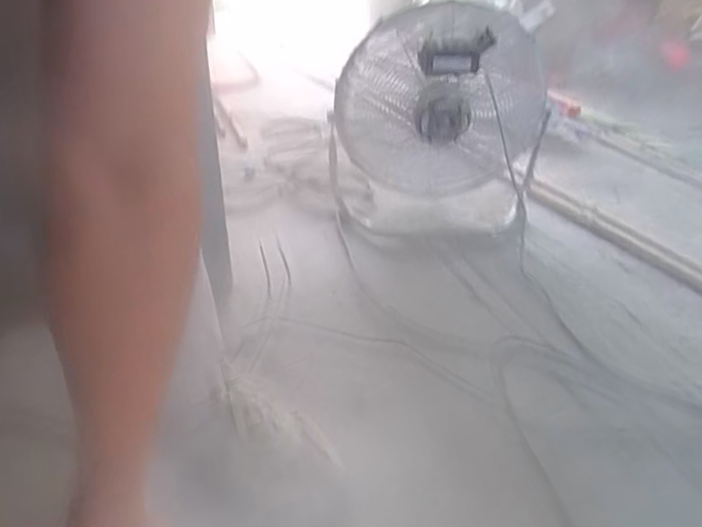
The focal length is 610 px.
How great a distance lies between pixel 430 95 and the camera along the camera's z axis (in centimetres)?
127.5

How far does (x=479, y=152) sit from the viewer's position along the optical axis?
156.9cm

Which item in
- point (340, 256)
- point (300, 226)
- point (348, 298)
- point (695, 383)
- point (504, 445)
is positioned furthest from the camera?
point (300, 226)

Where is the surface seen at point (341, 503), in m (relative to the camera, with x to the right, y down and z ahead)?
(-0.010, 0.268, 0.680)

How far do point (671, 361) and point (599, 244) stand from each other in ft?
1.256

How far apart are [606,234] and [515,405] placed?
65.0cm

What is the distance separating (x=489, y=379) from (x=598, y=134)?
1.465m

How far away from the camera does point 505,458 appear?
761 mm

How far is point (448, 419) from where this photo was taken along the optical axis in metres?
0.810

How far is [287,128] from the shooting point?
2226 millimetres

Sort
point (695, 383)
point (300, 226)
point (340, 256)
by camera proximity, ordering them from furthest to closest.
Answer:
point (300, 226)
point (340, 256)
point (695, 383)

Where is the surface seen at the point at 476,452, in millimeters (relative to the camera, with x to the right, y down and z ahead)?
(159, 239, 770)

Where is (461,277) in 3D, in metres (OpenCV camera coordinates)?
(0.223, 0.028, 1.231)

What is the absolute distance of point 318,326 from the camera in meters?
1.063

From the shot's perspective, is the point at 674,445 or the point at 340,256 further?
the point at 340,256

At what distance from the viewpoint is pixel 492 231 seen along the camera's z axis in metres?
1.332

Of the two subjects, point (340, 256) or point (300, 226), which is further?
point (300, 226)

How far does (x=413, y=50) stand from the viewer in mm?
1217

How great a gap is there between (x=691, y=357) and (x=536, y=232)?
1.542 ft

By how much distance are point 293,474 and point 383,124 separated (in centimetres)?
100.7

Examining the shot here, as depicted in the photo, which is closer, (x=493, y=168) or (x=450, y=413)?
(x=450, y=413)

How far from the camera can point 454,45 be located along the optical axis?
1.206m

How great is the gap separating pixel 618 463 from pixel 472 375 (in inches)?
8.17
